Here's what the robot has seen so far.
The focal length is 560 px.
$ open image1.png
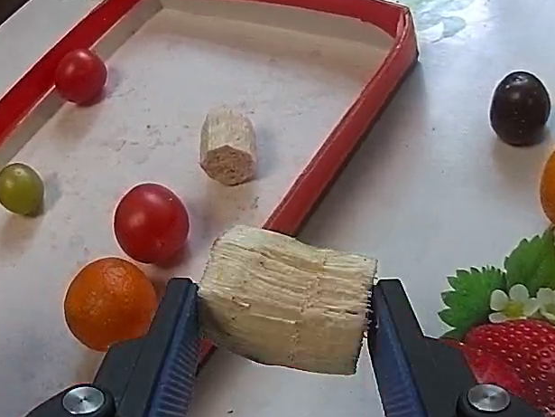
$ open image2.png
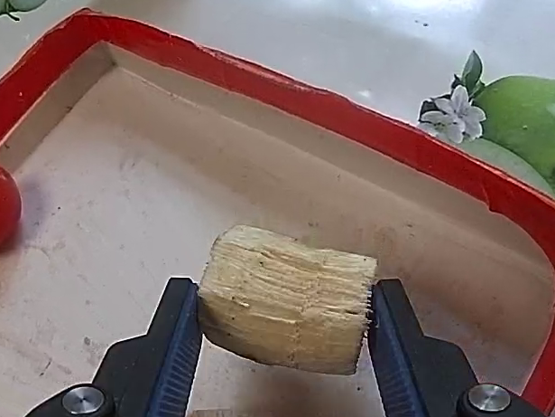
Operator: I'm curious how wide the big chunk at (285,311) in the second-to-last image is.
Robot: 1.5 inches
